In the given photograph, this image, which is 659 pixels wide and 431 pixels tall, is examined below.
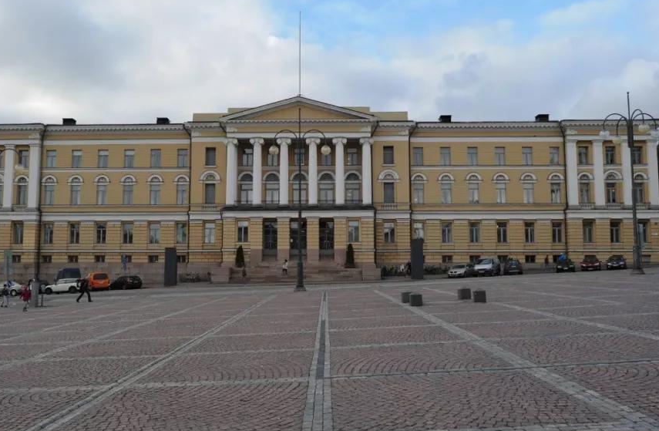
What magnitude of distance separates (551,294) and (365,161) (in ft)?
120

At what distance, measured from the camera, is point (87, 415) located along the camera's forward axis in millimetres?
6236

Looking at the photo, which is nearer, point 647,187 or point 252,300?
point 252,300

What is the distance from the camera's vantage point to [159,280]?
5058 centimetres

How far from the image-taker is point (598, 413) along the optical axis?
573cm

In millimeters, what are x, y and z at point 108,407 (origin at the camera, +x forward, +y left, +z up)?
(6553, 2703, -2344)

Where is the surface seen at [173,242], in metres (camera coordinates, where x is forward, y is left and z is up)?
(57.56, 16.63, -2.88)

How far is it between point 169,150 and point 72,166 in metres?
10.8

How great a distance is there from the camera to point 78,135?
193 feet

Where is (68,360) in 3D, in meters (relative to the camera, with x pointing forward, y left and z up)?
(10.03, 4.89, -2.72)

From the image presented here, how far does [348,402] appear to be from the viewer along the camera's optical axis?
6.47 meters

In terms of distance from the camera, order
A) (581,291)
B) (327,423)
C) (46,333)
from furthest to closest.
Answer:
(581,291)
(46,333)
(327,423)

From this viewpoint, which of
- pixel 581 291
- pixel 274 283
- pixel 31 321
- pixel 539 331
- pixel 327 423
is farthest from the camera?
pixel 274 283

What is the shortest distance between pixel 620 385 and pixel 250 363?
545 cm

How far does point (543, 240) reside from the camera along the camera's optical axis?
192 feet

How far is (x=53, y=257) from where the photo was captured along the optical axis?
57316mm

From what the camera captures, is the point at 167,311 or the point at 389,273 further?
the point at 389,273

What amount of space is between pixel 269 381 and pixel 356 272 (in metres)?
41.7

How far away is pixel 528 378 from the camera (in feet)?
24.2

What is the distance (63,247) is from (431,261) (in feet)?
128

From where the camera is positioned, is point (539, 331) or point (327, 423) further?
point (539, 331)

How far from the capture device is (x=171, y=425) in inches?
227

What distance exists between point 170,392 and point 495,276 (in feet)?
145
